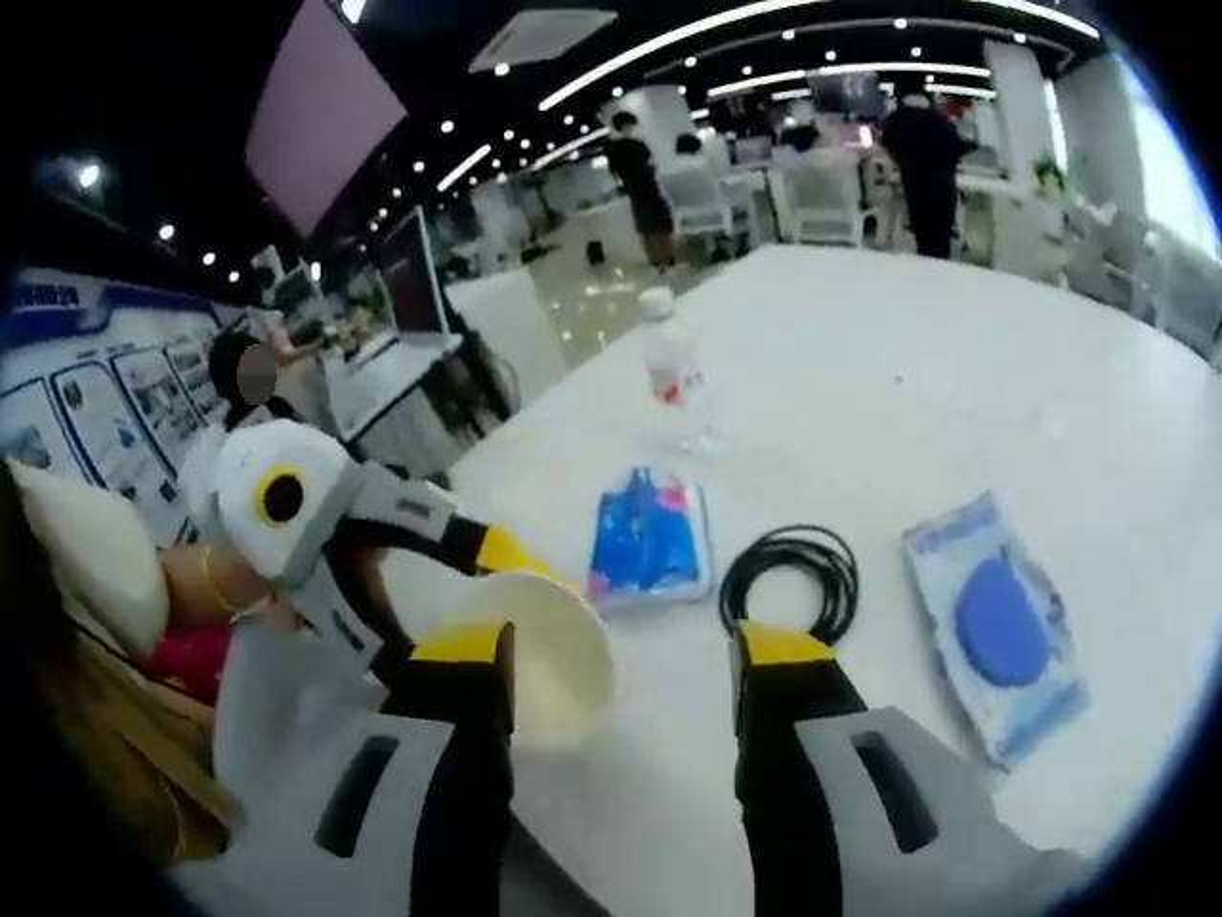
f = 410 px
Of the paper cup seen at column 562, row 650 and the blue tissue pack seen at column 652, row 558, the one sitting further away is the blue tissue pack.
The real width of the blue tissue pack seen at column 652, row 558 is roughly 102 millimeters.
